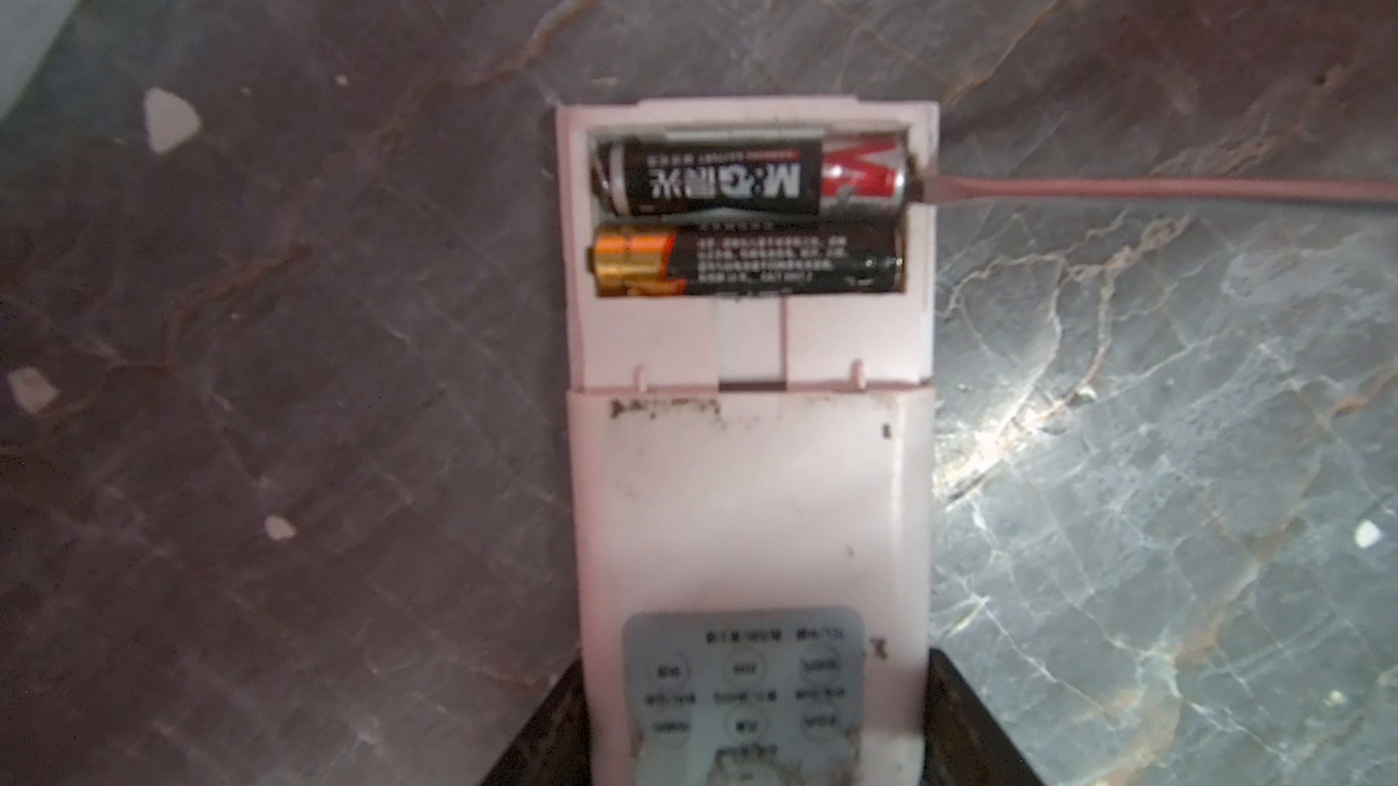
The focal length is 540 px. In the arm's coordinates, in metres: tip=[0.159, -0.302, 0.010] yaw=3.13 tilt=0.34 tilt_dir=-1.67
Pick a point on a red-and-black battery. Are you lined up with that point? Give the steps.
Red-and-black battery: at (754, 179)
Where the gripper would land: (750, 690)
Offset right in the image ~ 0.000 m
Offset up in the image ~ 0.078 m
Image right, in the arm's axes = (cos(yaw), sin(yaw)) = (cos(3.13), sin(3.13)) = (-1.000, 0.012)
Image up, in the arm's axes = (-sin(yaw), cos(yaw)) = (-0.012, -1.000)
Move = offset right * image right + offset up * image up = 0.000 * (-1.000, 0.012) + 0.078 * (-0.012, -1.000) = (-0.001, -0.078) m
Goal = tip + move = (0.159, -0.302) + (-0.001, -0.078) = (0.158, -0.380) m
Length of the move = sqrt((-0.001)**2 + (-0.078)**2) = 0.078 m
Lined up (within 0.02 m)? 0.078 >= 0.02, so no
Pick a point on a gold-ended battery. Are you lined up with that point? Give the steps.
Gold-ended battery: at (742, 261)
Where the gripper would land: (750, 690)
Offset right in the image ~ -0.002 m
Offset up in the image ~ 0.068 m
Image right, in the arm's axes = (cos(yaw), sin(yaw)) = (cos(3.13), sin(3.13)) = (-1.000, 0.012)
Image up, in the arm's axes = (-sin(yaw), cos(yaw)) = (-0.012, -1.000)
Move = offset right * image right + offset up * image up = -0.002 * (-1.000, 0.012) + 0.068 * (-0.012, -1.000) = (0.001, -0.068) m
Goal = tip + move = (0.159, -0.302) + (0.001, -0.068) = (0.160, -0.370) m
Length of the move = sqrt(0.001**2 + (-0.068)**2) = 0.068 m
Lined up (within 0.02 m)? 0.068 >= 0.02, so no
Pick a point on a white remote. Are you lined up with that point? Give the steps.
White remote: at (754, 484)
Where the gripper would land: (750, 690)
Offset right in the image ~ 0.000 m
Offset up in the image ~ 0.039 m
Image right, in the arm's axes = (cos(yaw), sin(yaw)) = (cos(3.13), sin(3.13)) = (-1.000, 0.012)
Image up, in the arm's axes = (-sin(yaw), cos(yaw)) = (-0.012, -1.000)
Move = offset right * image right + offset up * image up = 0.000 * (-1.000, 0.012) + 0.039 * (-0.012, -1.000) = (0.000, -0.039) m
Goal = tip + move = (0.159, -0.302) + (0.000, -0.039) = (0.159, -0.341) m
Length of the move = sqrt(0.000**2 + (-0.039)**2) = 0.039 m
Lined up (within 0.02 m)? 0.039 >= 0.02, so no
